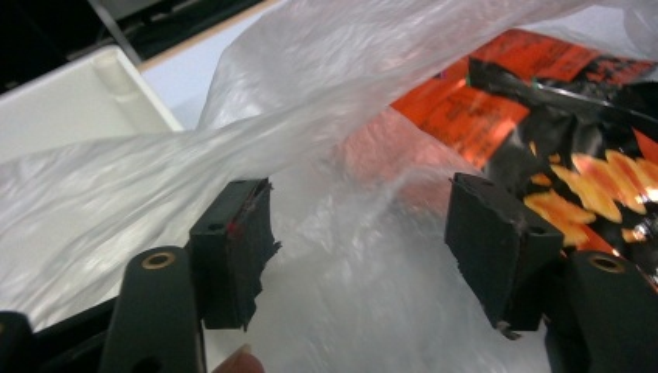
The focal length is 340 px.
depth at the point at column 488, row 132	156 mm
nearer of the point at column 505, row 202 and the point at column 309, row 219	the point at column 505, row 202
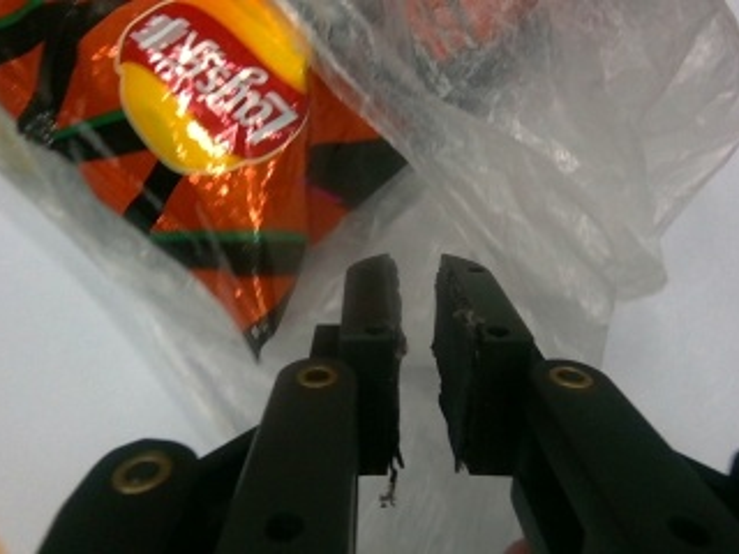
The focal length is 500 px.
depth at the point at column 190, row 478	55 mm
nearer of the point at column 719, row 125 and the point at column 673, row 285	the point at column 673, row 285
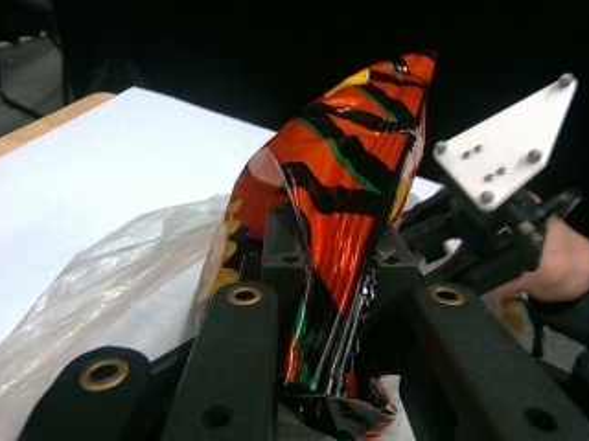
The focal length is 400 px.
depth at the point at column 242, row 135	513 mm
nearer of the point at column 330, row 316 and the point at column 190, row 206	the point at column 330, row 316
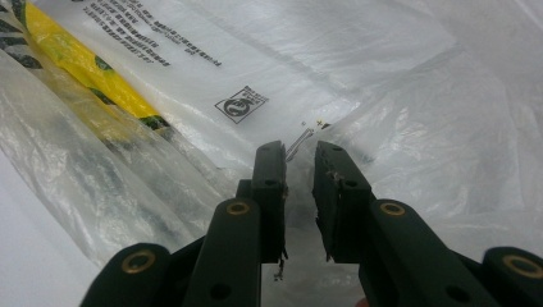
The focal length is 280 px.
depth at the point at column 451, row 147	139 mm
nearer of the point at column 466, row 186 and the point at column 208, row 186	the point at column 208, row 186
